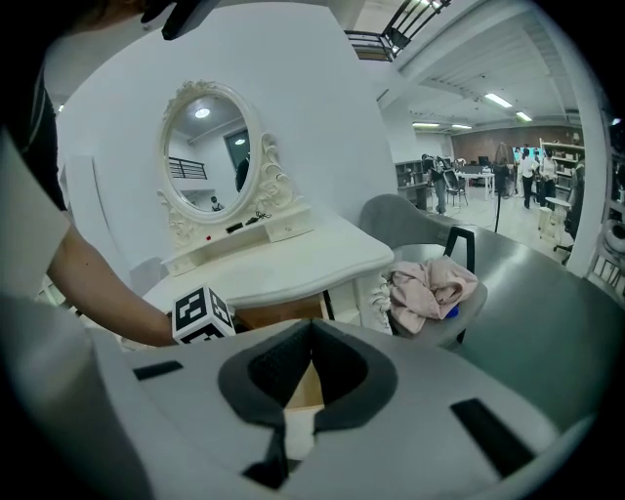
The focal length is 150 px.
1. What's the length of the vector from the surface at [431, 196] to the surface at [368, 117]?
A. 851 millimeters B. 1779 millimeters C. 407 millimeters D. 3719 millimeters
D
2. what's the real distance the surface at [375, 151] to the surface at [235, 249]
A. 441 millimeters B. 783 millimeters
B
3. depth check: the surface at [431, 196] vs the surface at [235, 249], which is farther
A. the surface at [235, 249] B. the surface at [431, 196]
B
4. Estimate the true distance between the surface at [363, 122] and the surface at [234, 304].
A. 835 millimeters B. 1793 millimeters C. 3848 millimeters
A
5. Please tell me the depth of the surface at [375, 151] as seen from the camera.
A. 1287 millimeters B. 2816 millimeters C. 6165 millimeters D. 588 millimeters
D
